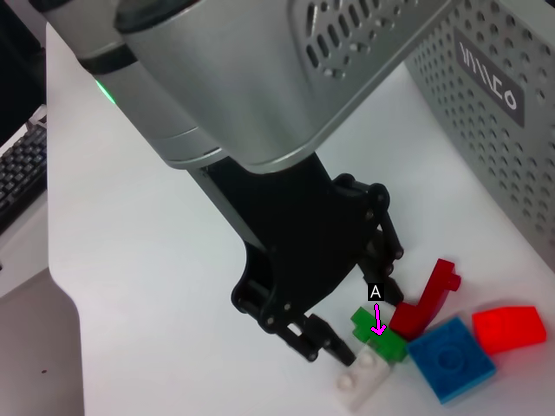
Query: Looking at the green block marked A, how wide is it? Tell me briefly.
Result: Just about 14 mm.
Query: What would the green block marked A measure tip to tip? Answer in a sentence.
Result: That's around 34 mm.
